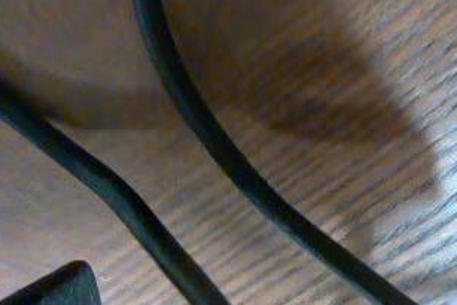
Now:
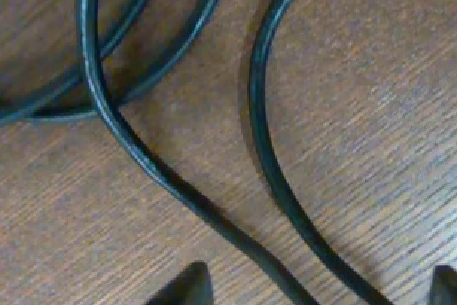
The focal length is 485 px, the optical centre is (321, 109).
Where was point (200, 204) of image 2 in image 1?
[11, 112]
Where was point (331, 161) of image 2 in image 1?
[217, 48]
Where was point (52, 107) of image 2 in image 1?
out of view
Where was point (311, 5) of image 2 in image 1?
out of view
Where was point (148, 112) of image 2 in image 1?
out of view
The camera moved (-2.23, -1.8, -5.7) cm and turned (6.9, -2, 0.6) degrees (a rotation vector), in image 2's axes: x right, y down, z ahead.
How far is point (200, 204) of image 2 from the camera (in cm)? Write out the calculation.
Same point in image 1: (11, 112)
Lens distortion: small
Without the rotation = (11, 112) rotated by (-6.9, 2, -0.6) degrees = (32, 173)
Parallax in x = 32 - 200 = -168 px
Pixels from centre = 32 - 321 = -289 px
Depth = (focal length * move right - pixels from centre * move ahead) / parallax = (485 * (-2.23) - (-289) * (-5.7)) / (-168) = (-1081.55 - 1647.3) / (-168) = -2728.85 / (-168) = 16.2 cm
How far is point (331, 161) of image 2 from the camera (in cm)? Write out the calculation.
Same point in image 1: (217, 48)
Lens distortion: small
Without the rotation = (217, 48) rotated by (-6.9, 2, -0.6) degrees = (235, 108)
Parallax in x = 235 - 331 = -96 px
Pixels from centre = 235 - 321 = -86 px
Depth = (focal length * move right - pixels from centre * move ahead) / parallax = (485 * (-2.23) - (-86) * (-5.7)) / (-96) = (-1081.55 - 490.2) / (-96) = -1571.75 / (-96) = 16.4 cm
